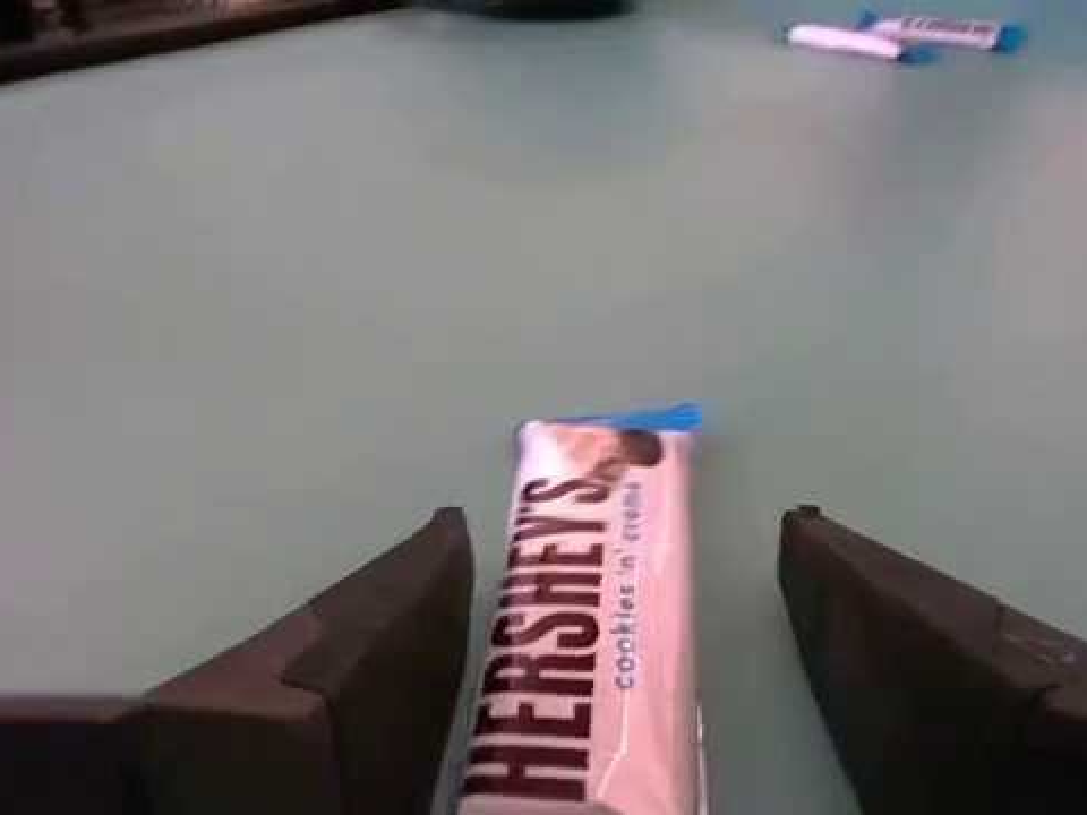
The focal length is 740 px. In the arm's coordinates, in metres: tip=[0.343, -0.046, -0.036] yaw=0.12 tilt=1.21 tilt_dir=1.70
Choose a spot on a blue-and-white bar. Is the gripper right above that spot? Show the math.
Blue-and-white bar: at (592, 623)
Where the gripper would land: (631, 543)
Gap right in the image: about -0.006 m
Gap up in the image: about -0.016 m
Image right, in the arm's axes = (cos(yaw), sin(yaw)) = (cos(0.12), sin(0.12)) = (0.993, 0.120)
Image up, in the arm's axes = (-sin(yaw), cos(yaw)) = (-0.120, 0.993)
Move = gap right * image right + gap up * image up = -0.006 * (0.993, 0.120) + (-0.016) * (-0.120, 0.993) = (-0.004, -0.017) m
Goal = tip + move = (0.343, -0.046) + (-0.004, -0.017) = (0.339, -0.063) m
Length of the move = sqrt((-0.004)^2 + (-0.017)^2) = 0.017 m
Lined up (within 0.02 m)? 0.017 < 0.02, so yes
